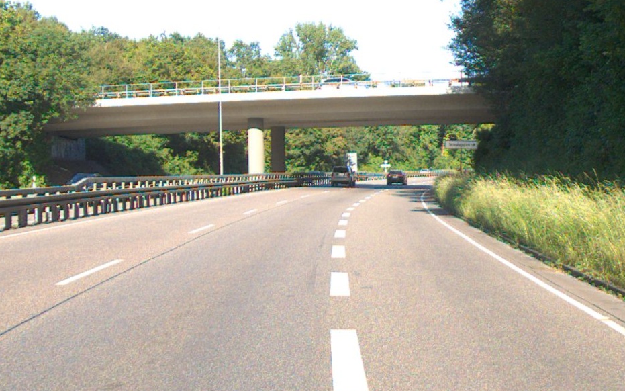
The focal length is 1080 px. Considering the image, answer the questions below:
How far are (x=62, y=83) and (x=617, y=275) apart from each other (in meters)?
68.2

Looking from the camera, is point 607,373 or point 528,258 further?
point 528,258

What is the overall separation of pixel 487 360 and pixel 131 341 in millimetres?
3138

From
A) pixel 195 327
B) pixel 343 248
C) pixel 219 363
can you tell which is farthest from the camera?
pixel 343 248

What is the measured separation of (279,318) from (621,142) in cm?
1679

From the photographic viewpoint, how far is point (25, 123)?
249 ft

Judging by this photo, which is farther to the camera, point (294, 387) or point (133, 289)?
point (133, 289)

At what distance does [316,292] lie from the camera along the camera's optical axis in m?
13.6

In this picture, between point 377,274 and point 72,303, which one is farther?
point 377,274

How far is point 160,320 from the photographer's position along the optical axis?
11033 millimetres

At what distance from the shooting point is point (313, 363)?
8646 millimetres

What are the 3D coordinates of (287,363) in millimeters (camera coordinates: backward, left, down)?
(-8832, 197, 1293)

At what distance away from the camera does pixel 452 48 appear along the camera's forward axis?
66.1 m

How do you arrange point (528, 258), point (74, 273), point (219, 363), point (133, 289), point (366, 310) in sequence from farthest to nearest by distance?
point (528, 258) → point (74, 273) → point (133, 289) → point (366, 310) → point (219, 363)

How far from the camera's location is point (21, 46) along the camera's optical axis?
7752 cm

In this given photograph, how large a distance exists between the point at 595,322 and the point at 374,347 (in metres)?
2.93

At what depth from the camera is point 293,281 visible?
14.7m

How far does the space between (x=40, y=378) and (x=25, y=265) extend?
9.16m

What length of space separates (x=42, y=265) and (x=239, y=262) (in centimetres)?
311

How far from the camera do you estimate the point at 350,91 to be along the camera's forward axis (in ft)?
249

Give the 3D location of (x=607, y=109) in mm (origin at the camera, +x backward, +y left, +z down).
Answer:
(-27859, -7699, -2140)

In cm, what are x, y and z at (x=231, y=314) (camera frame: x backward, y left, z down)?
(-1142, 84, 118)

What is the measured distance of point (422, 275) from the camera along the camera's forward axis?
52.5ft
